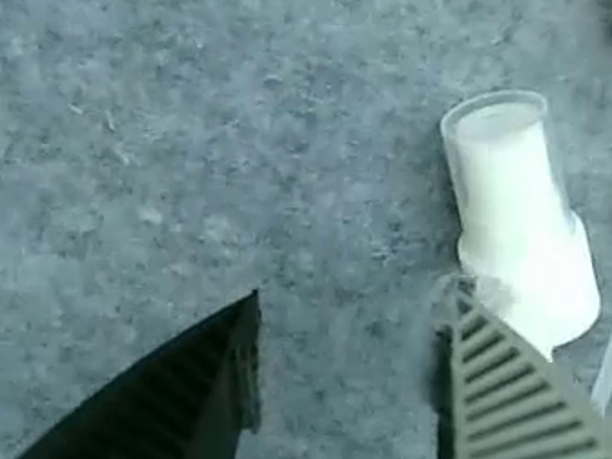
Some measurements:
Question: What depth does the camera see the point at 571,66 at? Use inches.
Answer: 5.4 in or so.

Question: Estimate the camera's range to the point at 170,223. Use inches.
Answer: About 6.3 in from the camera.

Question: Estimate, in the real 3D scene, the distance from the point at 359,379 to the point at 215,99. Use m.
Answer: Roughly 0.073 m.

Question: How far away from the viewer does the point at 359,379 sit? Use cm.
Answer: Close to 18.2 cm.

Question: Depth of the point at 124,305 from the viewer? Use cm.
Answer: 17.3 cm from the camera.

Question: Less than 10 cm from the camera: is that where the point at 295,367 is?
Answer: no

